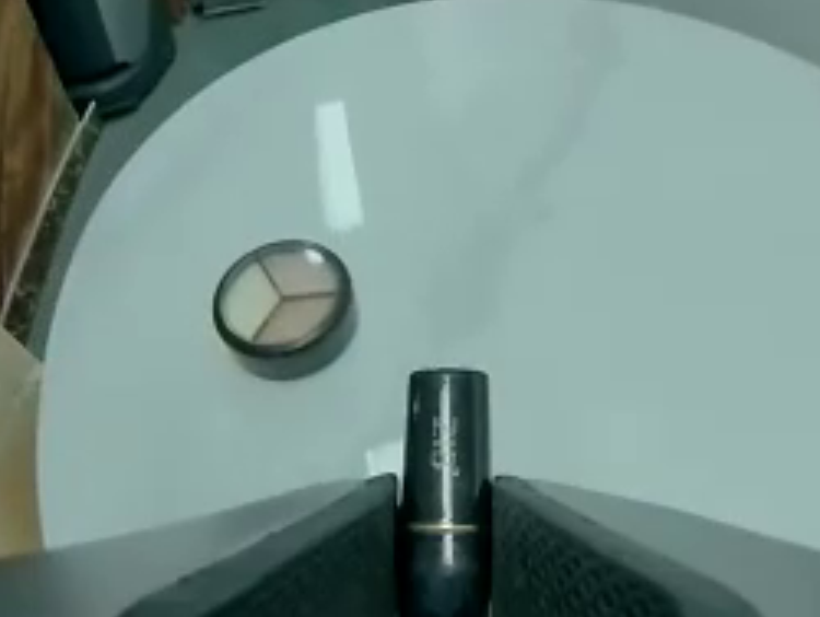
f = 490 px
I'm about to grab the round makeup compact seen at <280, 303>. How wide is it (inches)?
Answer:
1.9
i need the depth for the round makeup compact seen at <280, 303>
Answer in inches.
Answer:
6.5
